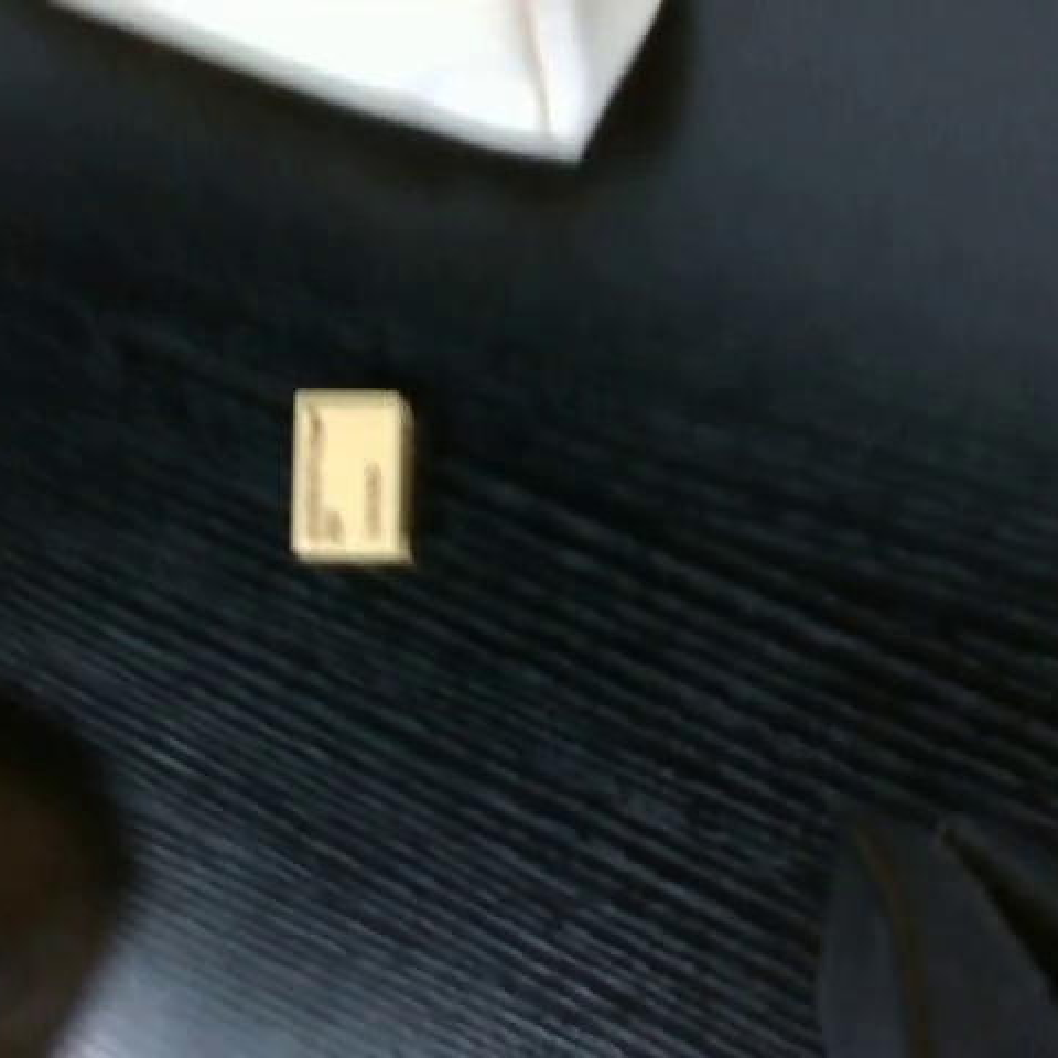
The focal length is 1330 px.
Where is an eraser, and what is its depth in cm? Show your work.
Position in the image: (351, 477)
Endpoints: (351, 391), (351, 565)
Size in the image = 565 - 391 = 174 px
True size ≈ 3.7 cm
Distance = focal length × true size / size in the image = 1330 × 3.7 / 174 = 28.3 cm
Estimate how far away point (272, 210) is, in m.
0.30
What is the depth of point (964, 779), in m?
0.26
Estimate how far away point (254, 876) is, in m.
0.29
